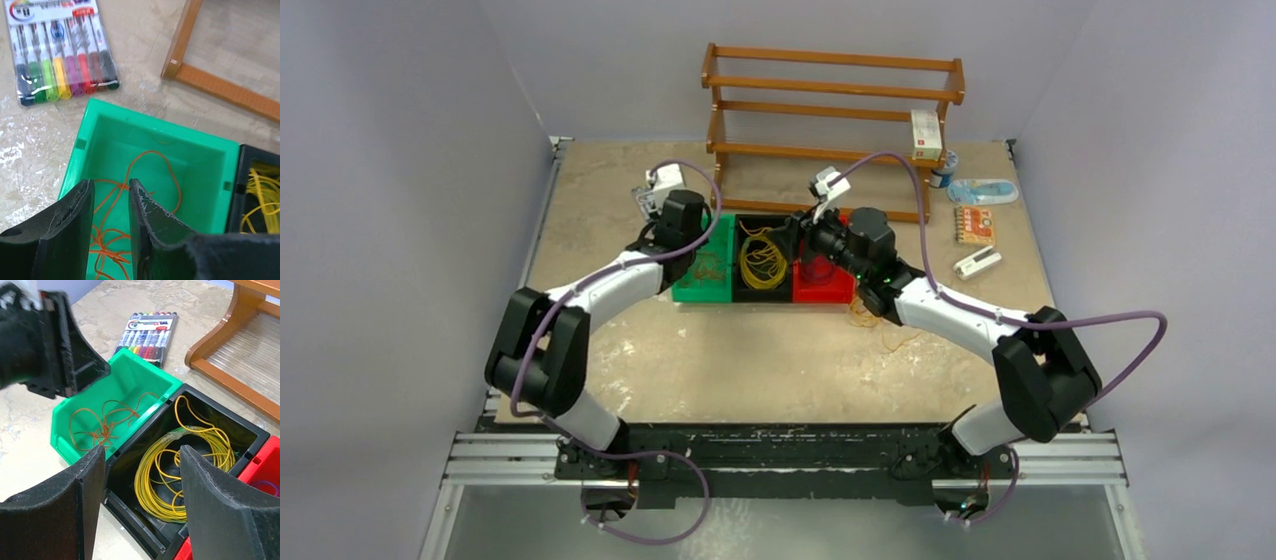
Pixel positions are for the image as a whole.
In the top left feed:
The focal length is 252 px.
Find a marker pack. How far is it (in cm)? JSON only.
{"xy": [60, 49], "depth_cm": 25.8}
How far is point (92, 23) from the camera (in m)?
0.267
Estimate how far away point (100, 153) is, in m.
0.253
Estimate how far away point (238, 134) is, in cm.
28.0
